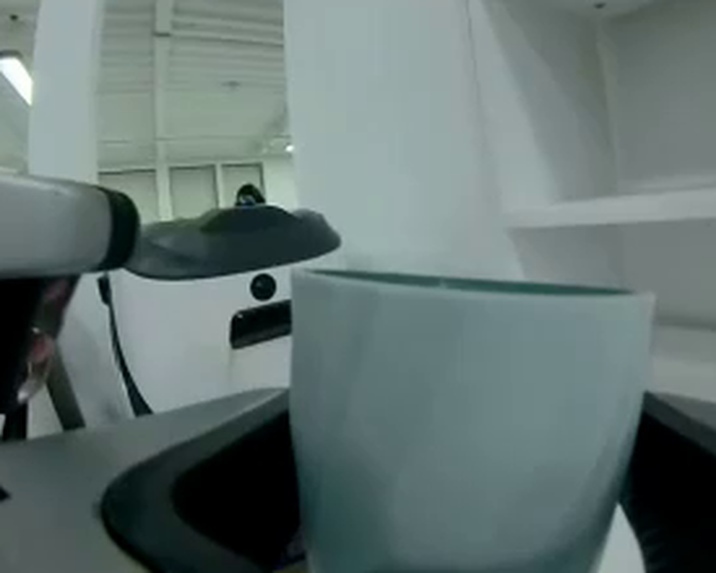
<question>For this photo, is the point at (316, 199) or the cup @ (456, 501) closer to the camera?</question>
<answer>the cup @ (456, 501)</answer>
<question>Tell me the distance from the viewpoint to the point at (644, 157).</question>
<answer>369 millimeters</answer>
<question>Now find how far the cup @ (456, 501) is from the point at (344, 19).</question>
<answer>1212 millimeters</answer>
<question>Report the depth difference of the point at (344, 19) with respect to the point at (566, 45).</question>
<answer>644 millimeters</answer>
